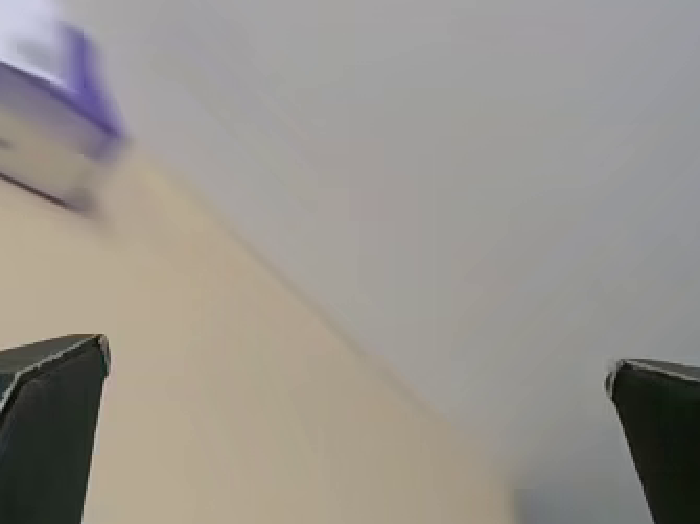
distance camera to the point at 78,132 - 45.8 cm
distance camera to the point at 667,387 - 9.2 cm
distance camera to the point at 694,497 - 8.6 cm
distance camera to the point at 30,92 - 43.5 cm
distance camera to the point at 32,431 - 7.3 cm
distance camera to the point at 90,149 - 46.6 cm
